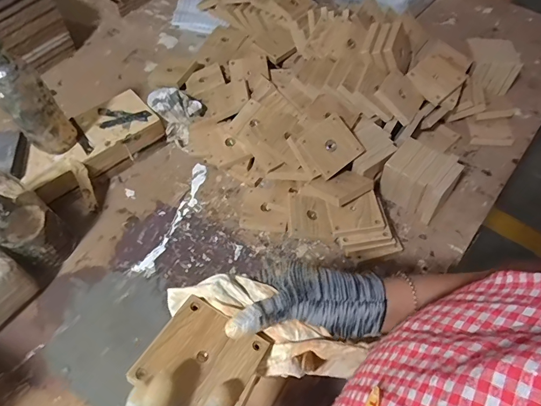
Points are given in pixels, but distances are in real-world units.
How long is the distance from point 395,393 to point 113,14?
1.12m

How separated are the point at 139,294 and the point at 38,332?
15.3 centimetres

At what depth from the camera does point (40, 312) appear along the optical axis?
62.2cm

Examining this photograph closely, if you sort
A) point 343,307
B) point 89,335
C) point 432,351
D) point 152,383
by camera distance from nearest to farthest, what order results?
point 432,351, point 152,383, point 343,307, point 89,335

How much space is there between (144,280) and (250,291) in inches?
14.07

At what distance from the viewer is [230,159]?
0.73m

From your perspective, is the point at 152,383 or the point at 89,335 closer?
the point at 152,383

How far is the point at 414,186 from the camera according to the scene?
641 mm

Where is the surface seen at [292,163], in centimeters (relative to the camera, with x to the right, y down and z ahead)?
(4.0, -6.8, 67.5)

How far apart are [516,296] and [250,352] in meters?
0.20

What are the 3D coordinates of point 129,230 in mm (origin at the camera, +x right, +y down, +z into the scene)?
(-250, 51, 705)

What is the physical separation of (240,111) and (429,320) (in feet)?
1.94

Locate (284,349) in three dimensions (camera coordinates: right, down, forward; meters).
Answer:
(0.012, 0.129, 0.337)

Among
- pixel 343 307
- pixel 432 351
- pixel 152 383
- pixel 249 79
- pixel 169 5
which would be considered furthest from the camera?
pixel 169 5

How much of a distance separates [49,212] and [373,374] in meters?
0.60

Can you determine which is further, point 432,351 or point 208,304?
point 208,304

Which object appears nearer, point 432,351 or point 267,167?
point 432,351

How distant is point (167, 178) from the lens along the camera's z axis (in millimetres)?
771

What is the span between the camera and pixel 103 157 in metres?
0.72

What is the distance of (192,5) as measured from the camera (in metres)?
1.09

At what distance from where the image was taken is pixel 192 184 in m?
0.76

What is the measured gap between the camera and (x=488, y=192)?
70.9 cm

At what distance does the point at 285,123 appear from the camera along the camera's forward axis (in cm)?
70.0
